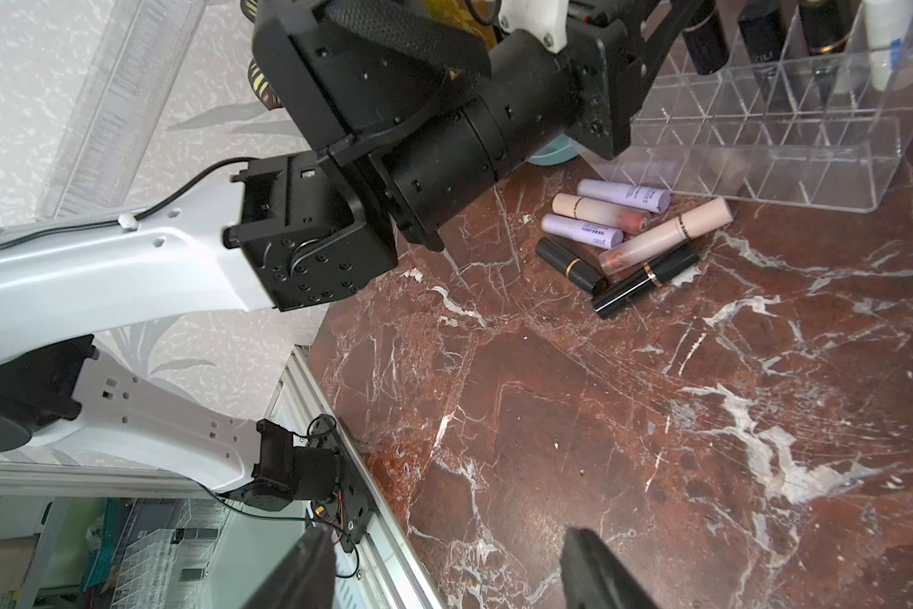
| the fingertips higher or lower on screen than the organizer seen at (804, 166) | Lower. |
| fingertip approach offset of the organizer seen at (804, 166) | 21.2cm. |
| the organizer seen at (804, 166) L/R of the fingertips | Right. |
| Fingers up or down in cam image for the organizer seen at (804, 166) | Up. |
